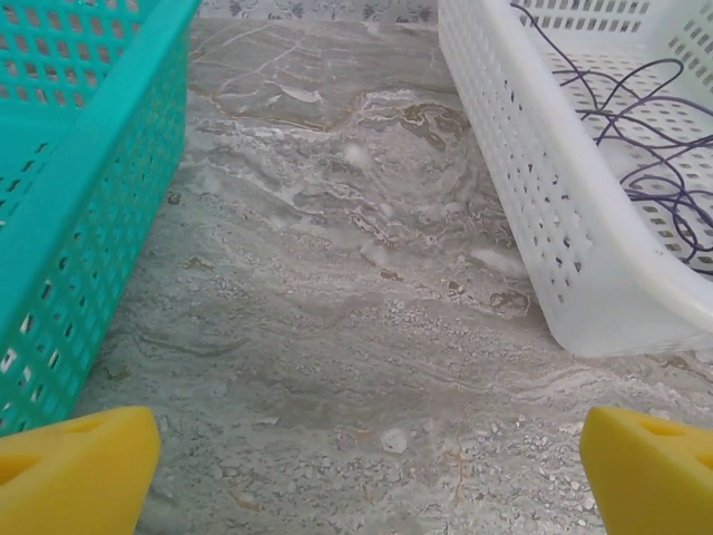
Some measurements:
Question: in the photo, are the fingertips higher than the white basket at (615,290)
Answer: No.

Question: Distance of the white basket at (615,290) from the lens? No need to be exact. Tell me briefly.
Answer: That's 144 mm.

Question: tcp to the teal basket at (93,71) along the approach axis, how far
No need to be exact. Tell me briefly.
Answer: Roughly 199 mm.

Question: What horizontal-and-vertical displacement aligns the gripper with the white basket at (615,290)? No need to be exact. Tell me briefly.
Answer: Shift 82 mm to the right and 3 mm up.

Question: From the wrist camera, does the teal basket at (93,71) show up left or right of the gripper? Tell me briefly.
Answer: Pretty sure it's left.

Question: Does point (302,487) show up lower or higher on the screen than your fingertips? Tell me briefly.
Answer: In the image, point (302,487) appears lower than the fingertips.

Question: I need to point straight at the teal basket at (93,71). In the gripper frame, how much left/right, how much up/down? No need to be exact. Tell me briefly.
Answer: It's 157 mm to the left and 66 mm up.

